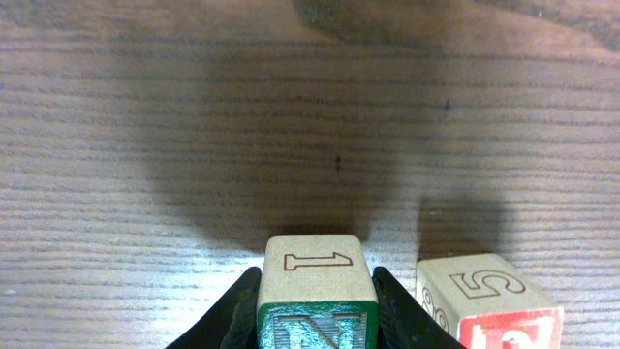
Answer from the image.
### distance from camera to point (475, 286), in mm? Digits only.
95

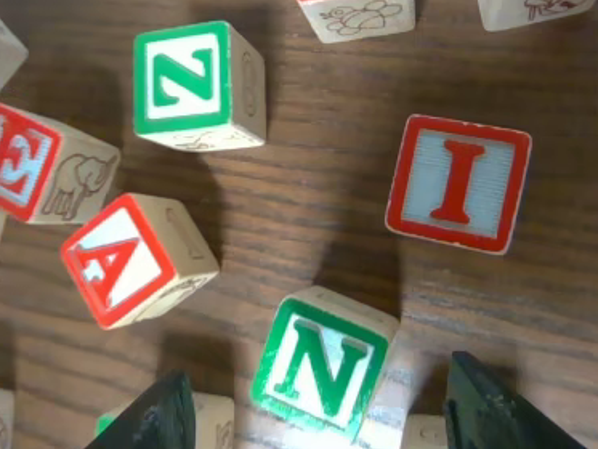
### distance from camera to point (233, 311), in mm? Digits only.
170

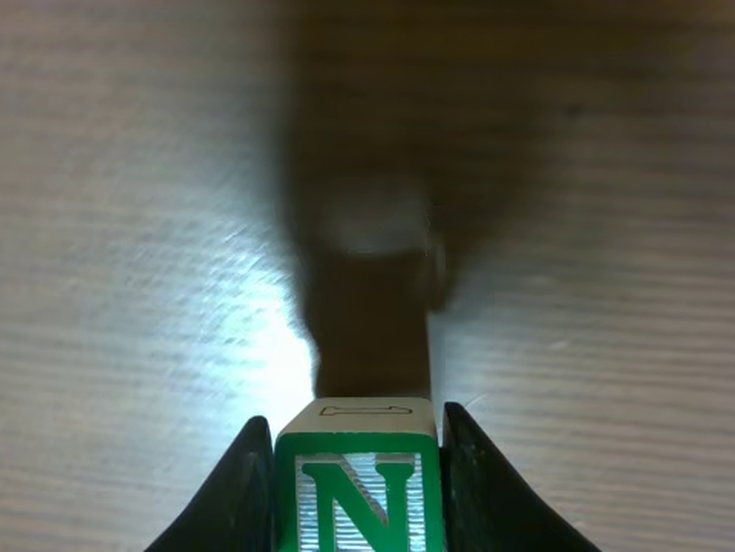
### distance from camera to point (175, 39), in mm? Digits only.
93

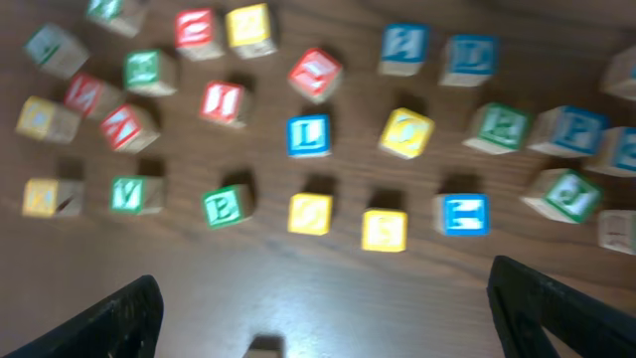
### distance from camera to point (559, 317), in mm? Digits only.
66

